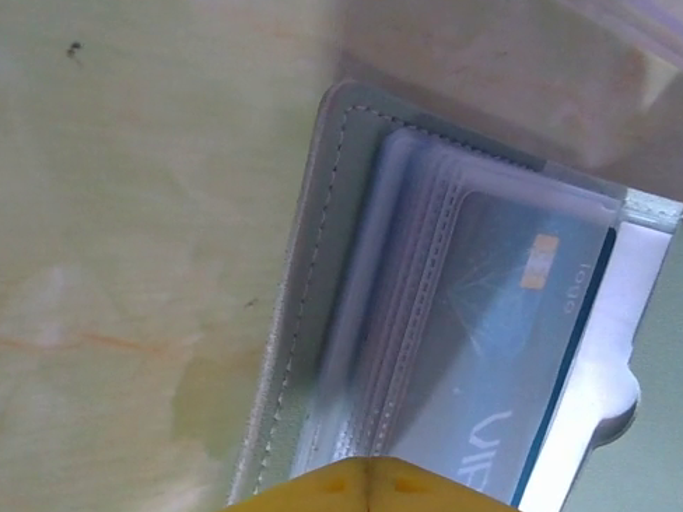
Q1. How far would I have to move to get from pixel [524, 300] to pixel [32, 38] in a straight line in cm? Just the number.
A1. 8.8

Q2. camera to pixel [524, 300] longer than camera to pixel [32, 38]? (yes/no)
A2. yes

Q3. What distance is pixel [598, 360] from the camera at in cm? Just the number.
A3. 12.8

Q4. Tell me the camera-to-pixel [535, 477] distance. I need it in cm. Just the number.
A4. 13.4

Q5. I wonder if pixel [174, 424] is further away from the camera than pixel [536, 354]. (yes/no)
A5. no

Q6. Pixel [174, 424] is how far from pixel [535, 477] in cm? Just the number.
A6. 9.2

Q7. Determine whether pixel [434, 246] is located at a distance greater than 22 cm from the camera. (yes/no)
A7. no

